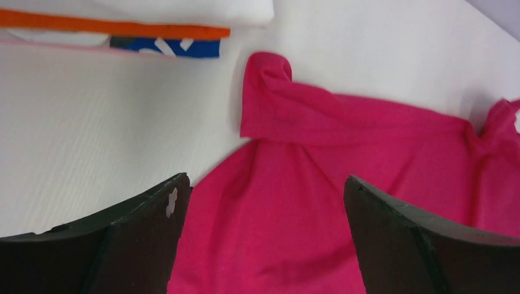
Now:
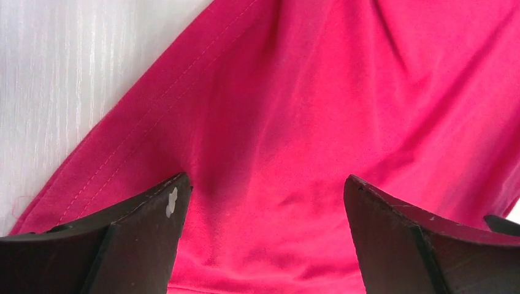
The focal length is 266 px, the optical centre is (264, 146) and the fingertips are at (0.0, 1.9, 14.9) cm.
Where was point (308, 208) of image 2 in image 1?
[279, 279]
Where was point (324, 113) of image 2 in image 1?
[285, 214]
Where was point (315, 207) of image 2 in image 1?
[284, 280]
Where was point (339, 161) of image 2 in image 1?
[301, 248]
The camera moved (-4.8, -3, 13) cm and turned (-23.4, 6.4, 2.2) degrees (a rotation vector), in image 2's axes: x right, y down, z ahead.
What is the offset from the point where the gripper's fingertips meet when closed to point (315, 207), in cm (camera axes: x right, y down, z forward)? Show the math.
In image 1: (284, 280)
Lens distortion: small
With the camera's turn undone = (284, 280) rotated by (23.4, -6.4, -2.2) degrees = (256, 161)
Disparity in x = 256 - 315 = -59 px
Pixels from centre = 256 - 264 = -8 px
Depth = (focal length * move right - pixels from centre * move ahead) / disparity = (266 * (-4.8) - (-8) * 13) / (-59) = (-1276.8 - (-104)) / (-59) = -1172.8 / (-59) = 19.9 cm
Right of the camera = (x - centre x) * depth / focal length = (315 - 264) * 19.9 / 266 = 3.8 cm
Down from the camera = (y - centre y) * depth / focal length = (207 - 146) * 19.9 / 266 = 4.6 cm
Offset = (right, down, depth) - fingertips = (3.8, 4.6, 19.9) - (0.0, 1.9, 14.9) = (3.8, 2.7, 5.0) cm
Between the fingers? no
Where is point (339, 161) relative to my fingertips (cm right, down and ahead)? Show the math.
In image 1: (301, 248)
Lens distortion: small
With the camera's turn undone = (301, 248) rotated by (23.4, -6.4, -2.2) degrees = (271, 133)
Disparity in x = 271 - 339 = -68 px
Pixels from centre = 271 - 264 = 7 px
Depth = (focal length * move right - pixels from centre * move ahead) / disparity = (266 * (-4.8) - 7 * 13) / (-68) = (-1276.8 - 91) / (-68) = -1367.8 / (-68) = 20.1 cm
Right of the camera = (x - centre x) * depth / focal length = (339 - 264) * 20.1 / 266 = 5.7 cm
Down from the camera = (y - centre y) * depth / focal length = (161 - 146) * 20.1 / 266 = 1.1 cm
Offset = (right, down, depth) - fingertips = (5.7, 1.1, 20.1) - (0.0, 1.9, 14.9) = (5.7, -0.8, 5.2) cm
Between the fingers? no
